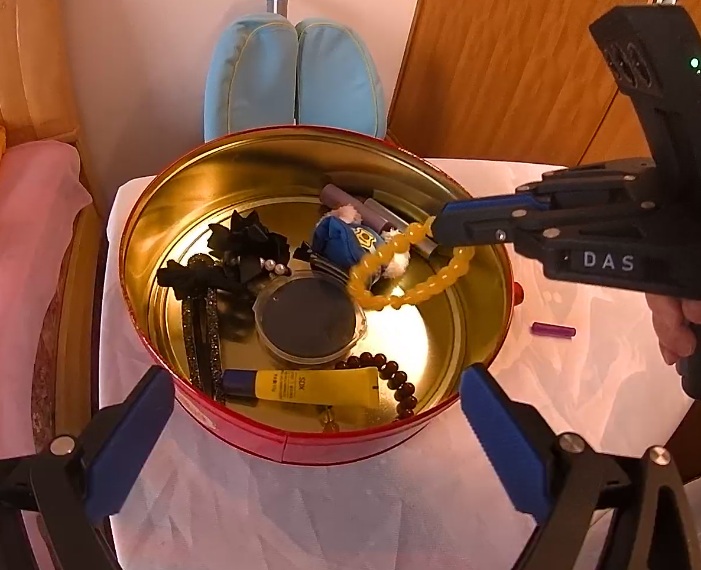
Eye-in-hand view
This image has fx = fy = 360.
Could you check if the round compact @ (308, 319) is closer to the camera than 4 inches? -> no
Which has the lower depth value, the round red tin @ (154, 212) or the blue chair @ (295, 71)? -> That would be the round red tin.
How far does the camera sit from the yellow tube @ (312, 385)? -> The camera is 8.7 inches from the yellow tube @ (312, 385).
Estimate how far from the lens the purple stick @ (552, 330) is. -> Roughly 13.3 inches.
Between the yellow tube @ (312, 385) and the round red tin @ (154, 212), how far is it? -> Just about 6.5 inches.
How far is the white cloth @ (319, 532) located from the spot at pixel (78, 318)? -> approx 34.0 inches
